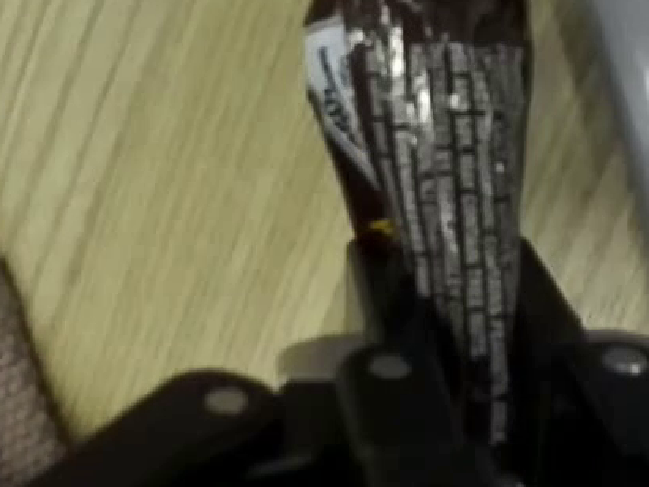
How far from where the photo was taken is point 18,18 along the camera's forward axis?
8.15 inches

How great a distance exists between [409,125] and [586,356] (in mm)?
34

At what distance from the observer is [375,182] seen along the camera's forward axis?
0.495ft

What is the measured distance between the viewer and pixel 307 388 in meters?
0.14

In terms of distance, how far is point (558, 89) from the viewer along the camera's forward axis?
0.675 ft

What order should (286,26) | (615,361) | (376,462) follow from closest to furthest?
(376,462)
(615,361)
(286,26)

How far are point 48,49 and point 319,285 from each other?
66 millimetres

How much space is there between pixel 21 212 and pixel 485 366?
0.11m

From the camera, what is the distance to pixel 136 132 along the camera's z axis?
0.692 feet

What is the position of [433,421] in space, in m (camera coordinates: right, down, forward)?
(0.011, 0.018, 0.118)

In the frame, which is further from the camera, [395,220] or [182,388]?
[395,220]

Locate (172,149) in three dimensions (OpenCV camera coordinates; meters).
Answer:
(-0.028, -0.017, 0.211)

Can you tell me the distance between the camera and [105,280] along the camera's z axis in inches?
8.57

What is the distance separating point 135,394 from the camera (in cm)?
22.3

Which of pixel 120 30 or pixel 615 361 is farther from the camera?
pixel 120 30

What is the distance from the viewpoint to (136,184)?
21.3 centimetres

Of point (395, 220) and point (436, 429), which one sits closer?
point (436, 429)

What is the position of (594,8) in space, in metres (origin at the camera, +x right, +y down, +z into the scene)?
(0.042, -0.037, 0.183)

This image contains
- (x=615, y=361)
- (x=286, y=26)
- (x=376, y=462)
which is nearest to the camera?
(x=376, y=462)

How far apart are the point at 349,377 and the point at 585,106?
96 millimetres

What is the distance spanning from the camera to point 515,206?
5.70 inches

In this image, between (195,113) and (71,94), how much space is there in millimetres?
23

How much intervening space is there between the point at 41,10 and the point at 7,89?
16mm
